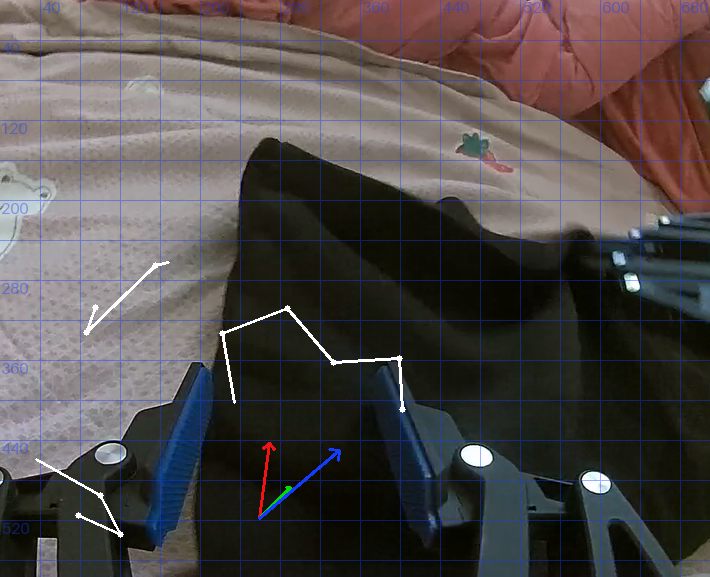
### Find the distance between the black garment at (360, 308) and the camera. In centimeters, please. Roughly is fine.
about 16 cm

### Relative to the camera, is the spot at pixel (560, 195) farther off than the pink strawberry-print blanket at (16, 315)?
yes

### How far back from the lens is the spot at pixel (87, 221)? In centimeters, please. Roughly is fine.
about 18 cm

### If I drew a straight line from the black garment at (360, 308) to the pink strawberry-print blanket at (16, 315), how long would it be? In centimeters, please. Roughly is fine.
about 14 cm

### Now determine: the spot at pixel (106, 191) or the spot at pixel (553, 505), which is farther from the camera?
the spot at pixel (106, 191)

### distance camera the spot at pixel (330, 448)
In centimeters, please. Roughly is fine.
about 12 cm

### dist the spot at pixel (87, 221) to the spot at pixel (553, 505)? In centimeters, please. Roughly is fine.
about 22 cm

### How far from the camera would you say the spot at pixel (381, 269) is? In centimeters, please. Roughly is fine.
about 18 cm

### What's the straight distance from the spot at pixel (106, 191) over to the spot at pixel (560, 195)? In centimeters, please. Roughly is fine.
about 40 cm

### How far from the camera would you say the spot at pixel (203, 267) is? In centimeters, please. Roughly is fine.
about 19 cm

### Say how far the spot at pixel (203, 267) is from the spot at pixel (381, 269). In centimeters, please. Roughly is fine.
about 8 cm

